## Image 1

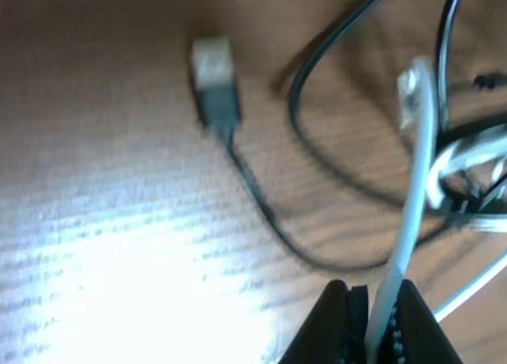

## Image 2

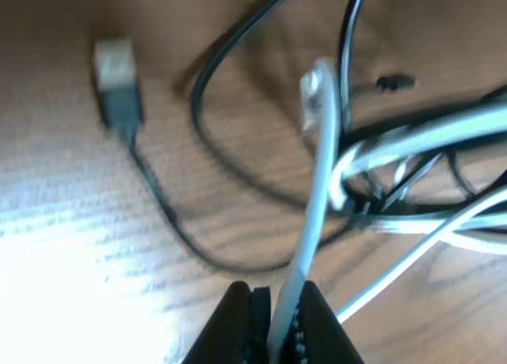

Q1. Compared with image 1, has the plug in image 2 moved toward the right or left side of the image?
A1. left

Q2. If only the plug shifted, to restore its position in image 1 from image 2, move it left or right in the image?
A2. right

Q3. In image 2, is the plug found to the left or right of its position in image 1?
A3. left

